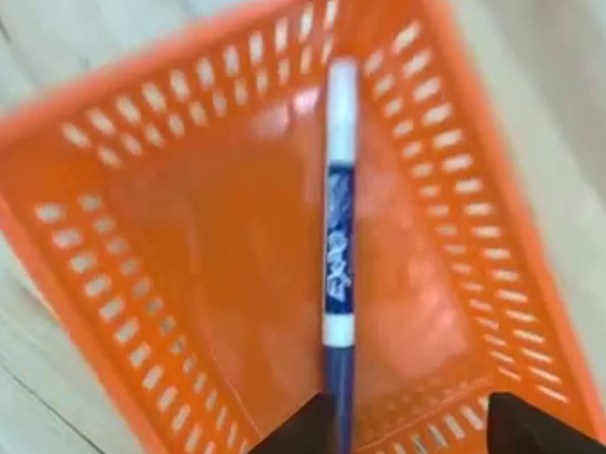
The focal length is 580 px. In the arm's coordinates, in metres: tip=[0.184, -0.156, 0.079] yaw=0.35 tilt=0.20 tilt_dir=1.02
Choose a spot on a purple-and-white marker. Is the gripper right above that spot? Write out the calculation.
Purple-and-white marker: at (340, 220)
Going straight down, the gripper lands at: (351, 310)
Error right in the picture ≈ -0.003 m
Error up in the picture ≈ 0.029 m
Picture right, in the arm's axes = (cos(yaw), sin(yaw)) = (cos(0.35), sin(0.35)) = (0.939, 0.343)
Picture up, in the arm's axes = (-sin(yaw), cos(yaw)) = (-0.343, 0.939)
Move = error right × picture right + error up × picture up = -0.003 × (0.939, 0.343) + 0.029 × (-0.343, 0.939) = (-0.013, 0.026) m
Target = tip + move = (0.184, -0.156) + (-0.013, 0.026) = (0.171, -0.130) m
Length of the move = √((-0.013)² + 0.026²) = 0.029 m
Lined up (within 0.02 m)? 0.029 ≥ 0.02, so no
